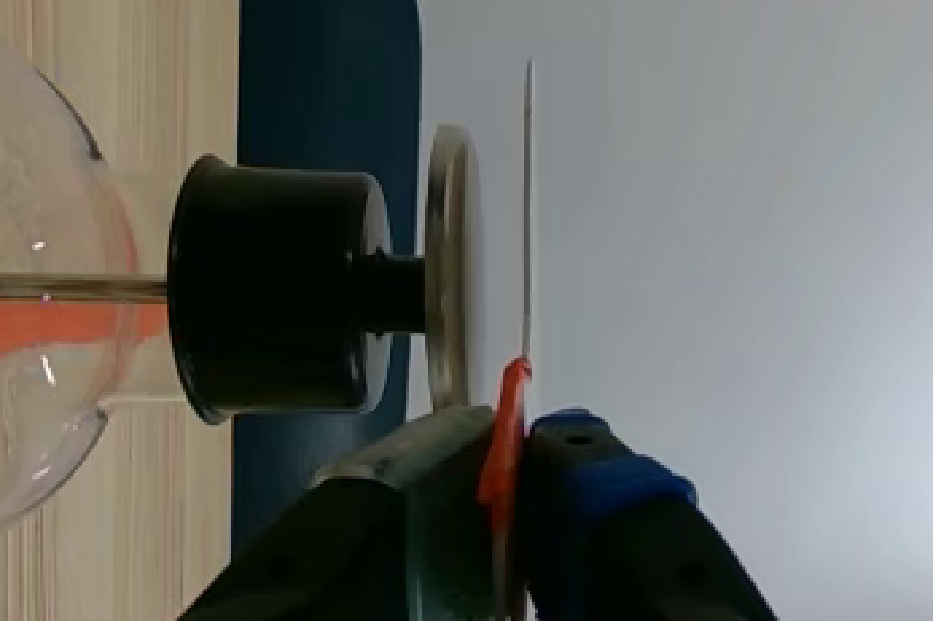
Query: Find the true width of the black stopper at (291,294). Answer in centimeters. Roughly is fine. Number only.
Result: 3
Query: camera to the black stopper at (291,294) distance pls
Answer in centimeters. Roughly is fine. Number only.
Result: 14
